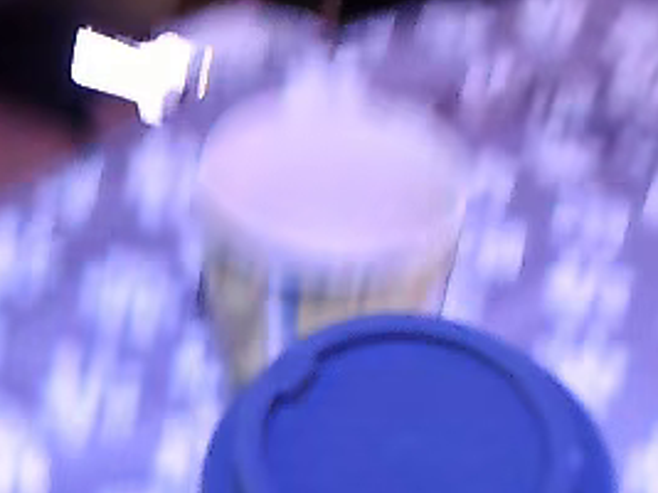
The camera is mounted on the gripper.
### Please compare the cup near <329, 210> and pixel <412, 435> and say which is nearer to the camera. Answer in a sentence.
Pixel <412, 435> is closer.

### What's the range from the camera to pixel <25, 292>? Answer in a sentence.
It's about 0.394 metres away.

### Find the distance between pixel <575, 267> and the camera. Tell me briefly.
Maybe 0.425 metres.

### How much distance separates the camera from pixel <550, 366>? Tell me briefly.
About 0.384 metres from the camera.

